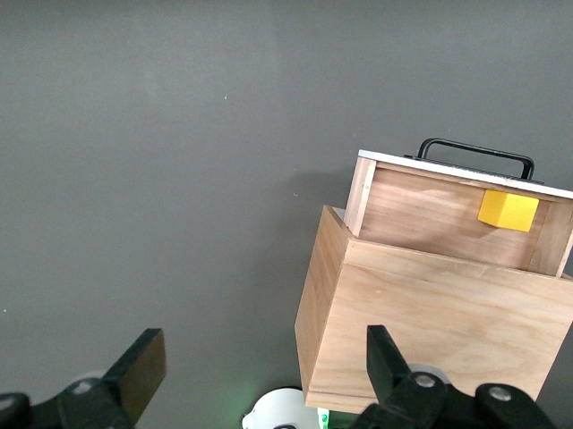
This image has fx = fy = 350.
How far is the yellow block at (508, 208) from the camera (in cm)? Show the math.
True span: about 4.8 cm
Opposite edges: (504, 228), (511, 194)
Apparent span = sqrt((511 - 504)^2 + (228 - 194)^2) = 35 px
Distance = focal length * true span / apparent span = 350 * 4.8 / 35 = 48.0 cm
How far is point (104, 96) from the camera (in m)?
0.57
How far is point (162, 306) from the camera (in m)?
0.67
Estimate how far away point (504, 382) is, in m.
0.50
